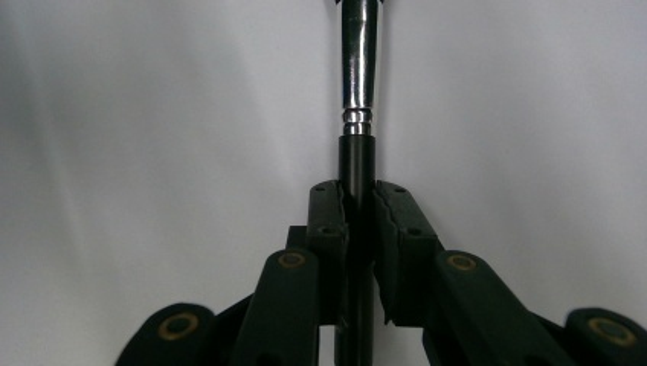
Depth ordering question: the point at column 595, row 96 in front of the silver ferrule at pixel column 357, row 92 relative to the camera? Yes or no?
No
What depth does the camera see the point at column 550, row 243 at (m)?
Around 0.110 meters.
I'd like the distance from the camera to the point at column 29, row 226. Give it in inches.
Somewhere near 4.8 inches.
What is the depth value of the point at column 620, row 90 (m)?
0.114 meters, roughly.
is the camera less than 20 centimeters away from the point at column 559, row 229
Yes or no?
Yes
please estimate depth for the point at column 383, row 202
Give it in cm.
The point at column 383, row 202 sits about 8.6 centimeters away.
